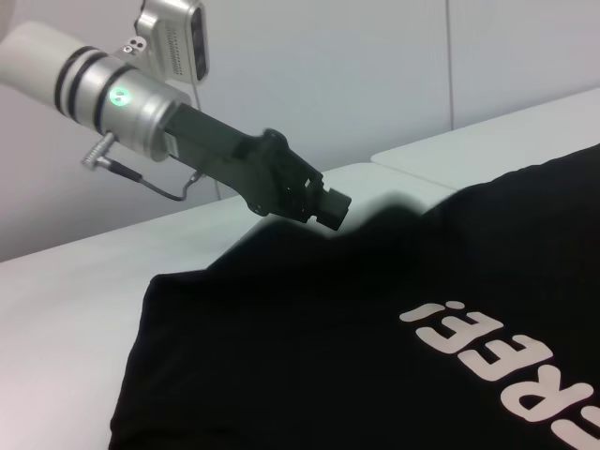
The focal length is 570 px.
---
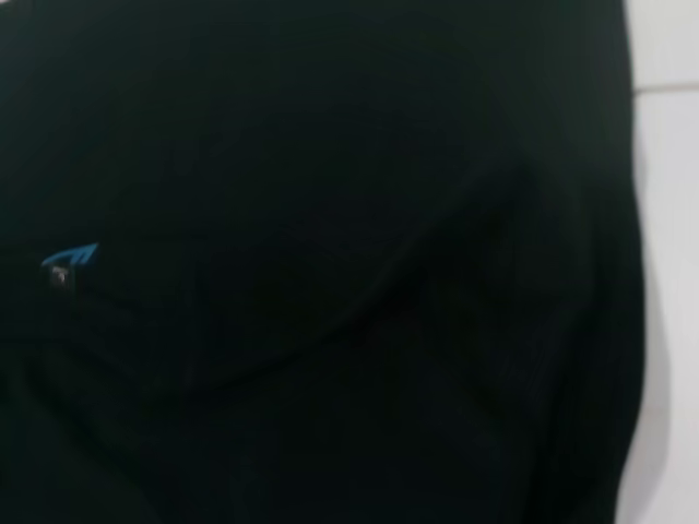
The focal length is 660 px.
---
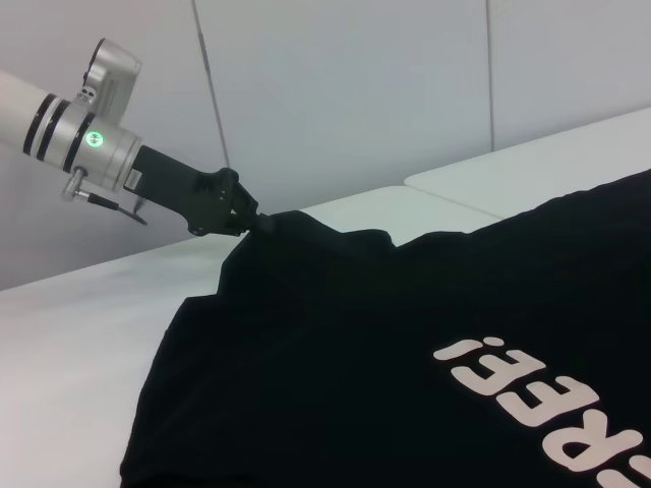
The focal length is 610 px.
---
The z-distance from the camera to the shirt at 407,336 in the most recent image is 44.5 cm.
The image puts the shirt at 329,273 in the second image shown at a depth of 31.2 cm.
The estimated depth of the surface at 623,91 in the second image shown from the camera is 30.1 cm.
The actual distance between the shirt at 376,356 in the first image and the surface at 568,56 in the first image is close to 81.2 cm.
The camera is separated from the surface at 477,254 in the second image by 28.6 cm.
